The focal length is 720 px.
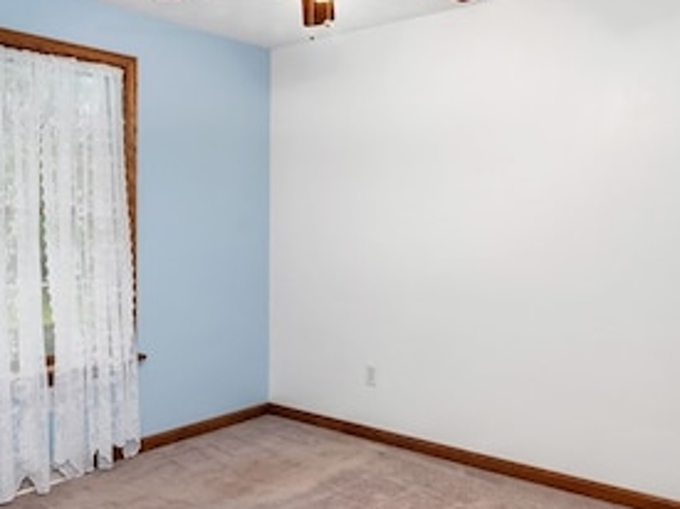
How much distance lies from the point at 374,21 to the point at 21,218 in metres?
2.19

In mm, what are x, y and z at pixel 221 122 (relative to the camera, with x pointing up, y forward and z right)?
(828, 4432, -745)

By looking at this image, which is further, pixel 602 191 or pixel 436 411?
pixel 436 411

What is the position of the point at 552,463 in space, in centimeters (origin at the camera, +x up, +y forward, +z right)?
(-103, 361, 104)

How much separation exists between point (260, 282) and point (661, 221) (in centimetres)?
250

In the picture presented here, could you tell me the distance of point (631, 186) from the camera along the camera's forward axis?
10.9 feet

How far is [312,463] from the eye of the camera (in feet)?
12.8

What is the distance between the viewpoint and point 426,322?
4078 millimetres

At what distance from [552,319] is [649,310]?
1.50ft

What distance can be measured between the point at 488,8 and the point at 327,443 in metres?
2.59

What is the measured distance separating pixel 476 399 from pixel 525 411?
0.92 ft

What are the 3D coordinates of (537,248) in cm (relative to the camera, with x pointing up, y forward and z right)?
(3, 363, 99)

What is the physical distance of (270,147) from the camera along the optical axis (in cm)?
477

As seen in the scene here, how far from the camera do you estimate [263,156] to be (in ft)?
15.5

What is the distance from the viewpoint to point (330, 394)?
454cm

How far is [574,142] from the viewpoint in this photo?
3.49 metres

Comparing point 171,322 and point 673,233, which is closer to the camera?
point 673,233

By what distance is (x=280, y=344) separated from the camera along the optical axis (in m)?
4.80

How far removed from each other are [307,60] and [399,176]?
1.03m

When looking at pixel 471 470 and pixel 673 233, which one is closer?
pixel 673 233

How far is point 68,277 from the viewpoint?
355 cm
